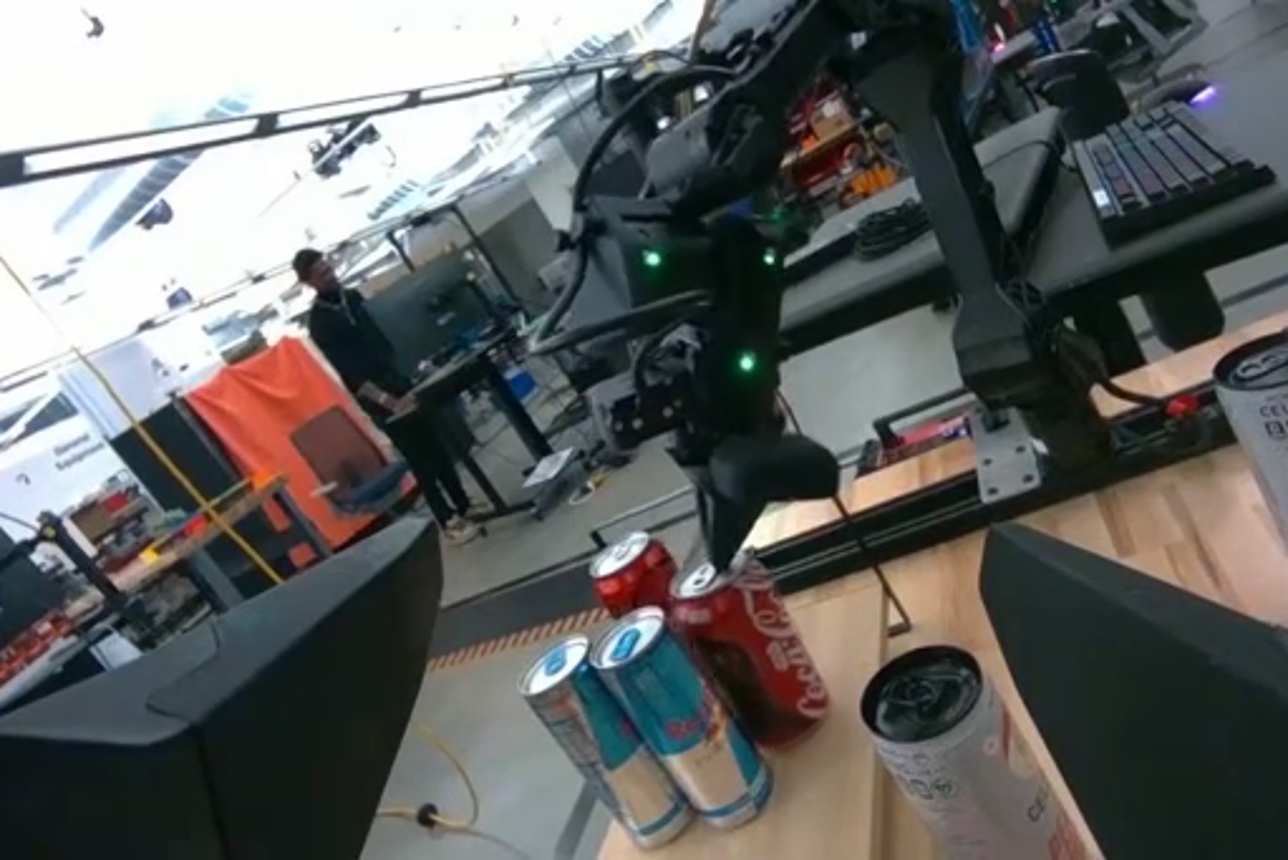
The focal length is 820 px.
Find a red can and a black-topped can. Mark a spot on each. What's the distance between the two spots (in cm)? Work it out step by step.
Red can: at (729, 616), depth: about 51.1 cm
Black-topped can: at (954, 750), depth: about 32.3 cm
Gap across the image: about 6.9 cm
Depth gap = 51.1 - 32.3 = 18.8 cm
Distance = sqrt(gap across the image^2 + depth gap^2) = sqrt(6.9^2 + 18.8^2) = 20.0 cm
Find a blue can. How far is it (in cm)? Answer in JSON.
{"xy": [568, 697], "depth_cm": 49.0}
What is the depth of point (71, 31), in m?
3.412
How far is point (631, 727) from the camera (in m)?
0.502
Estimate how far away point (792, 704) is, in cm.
52.3
